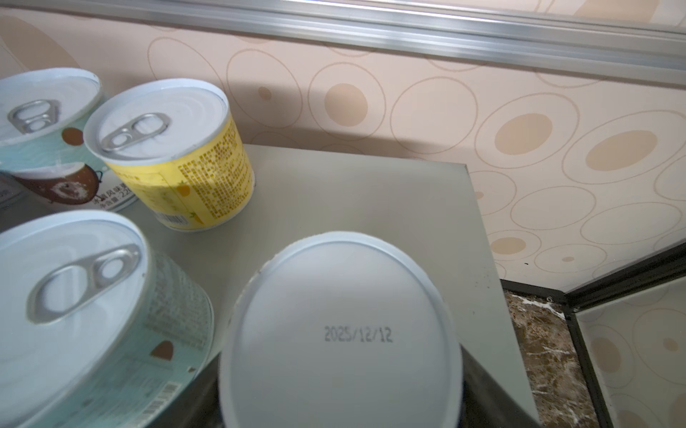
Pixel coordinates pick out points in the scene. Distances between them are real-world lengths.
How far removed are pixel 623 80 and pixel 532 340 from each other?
431 millimetres

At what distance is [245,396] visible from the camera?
6.6cm

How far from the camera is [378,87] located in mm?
288

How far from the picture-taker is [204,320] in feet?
0.413

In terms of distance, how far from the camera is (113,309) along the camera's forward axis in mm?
80

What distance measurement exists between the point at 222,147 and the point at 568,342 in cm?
66.2

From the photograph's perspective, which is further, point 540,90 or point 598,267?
point 598,267

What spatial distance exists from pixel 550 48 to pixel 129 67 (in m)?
0.492

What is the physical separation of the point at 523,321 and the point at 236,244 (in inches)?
22.47

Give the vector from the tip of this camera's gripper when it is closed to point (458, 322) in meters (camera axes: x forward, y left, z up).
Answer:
(0.045, -0.068, -0.010)

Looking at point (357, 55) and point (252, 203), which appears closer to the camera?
point (252, 203)

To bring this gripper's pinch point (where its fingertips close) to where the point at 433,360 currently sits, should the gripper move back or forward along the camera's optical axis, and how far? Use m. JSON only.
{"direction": "back", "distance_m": 0.021}

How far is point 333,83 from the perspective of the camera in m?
0.296

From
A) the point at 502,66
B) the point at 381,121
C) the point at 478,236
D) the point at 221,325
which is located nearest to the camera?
the point at 221,325

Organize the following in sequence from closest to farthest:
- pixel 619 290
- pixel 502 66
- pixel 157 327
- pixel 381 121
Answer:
1. pixel 157 327
2. pixel 502 66
3. pixel 381 121
4. pixel 619 290

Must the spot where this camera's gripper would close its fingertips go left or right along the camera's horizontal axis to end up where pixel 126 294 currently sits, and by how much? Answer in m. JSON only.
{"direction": "left", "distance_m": 0.074}

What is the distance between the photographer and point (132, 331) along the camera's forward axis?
79mm

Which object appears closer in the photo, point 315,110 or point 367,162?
point 367,162

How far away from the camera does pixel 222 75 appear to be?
315 mm

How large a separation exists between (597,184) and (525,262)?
21.6 centimetres

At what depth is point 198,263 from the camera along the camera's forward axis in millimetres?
154

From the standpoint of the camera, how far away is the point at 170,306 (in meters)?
0.097

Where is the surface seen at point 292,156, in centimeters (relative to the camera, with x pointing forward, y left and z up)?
(21.2, 4.5, 4.5)

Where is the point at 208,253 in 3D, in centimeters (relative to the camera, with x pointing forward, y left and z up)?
(15.8, 8.9, -2.6)

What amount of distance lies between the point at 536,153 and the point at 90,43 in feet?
1.970

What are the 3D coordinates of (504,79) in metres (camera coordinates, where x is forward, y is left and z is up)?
(0.254, -0.172, 0.132)

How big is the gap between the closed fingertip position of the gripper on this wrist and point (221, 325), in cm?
7.9
